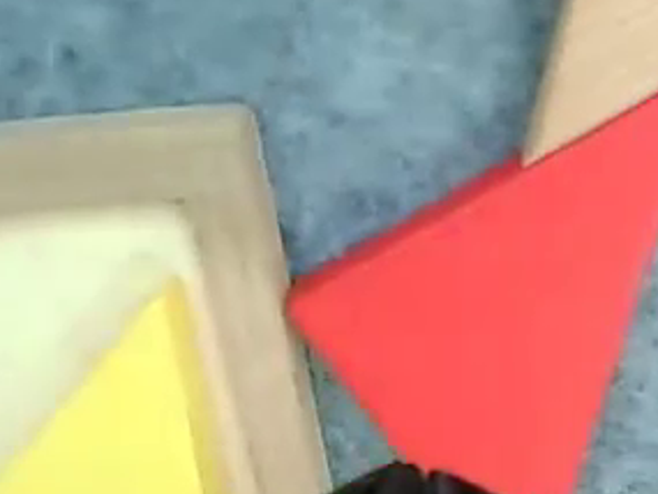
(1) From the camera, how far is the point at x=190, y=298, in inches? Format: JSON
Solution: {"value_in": 6.2}
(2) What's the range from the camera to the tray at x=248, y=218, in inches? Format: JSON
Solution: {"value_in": 5.8}
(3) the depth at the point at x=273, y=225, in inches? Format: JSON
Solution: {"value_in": 5.9}
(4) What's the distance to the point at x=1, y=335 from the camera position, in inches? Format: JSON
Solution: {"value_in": 6.7}
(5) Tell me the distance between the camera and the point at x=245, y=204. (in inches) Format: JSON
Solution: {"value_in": 5.8}
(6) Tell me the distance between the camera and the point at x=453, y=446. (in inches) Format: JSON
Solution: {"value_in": 6.4}
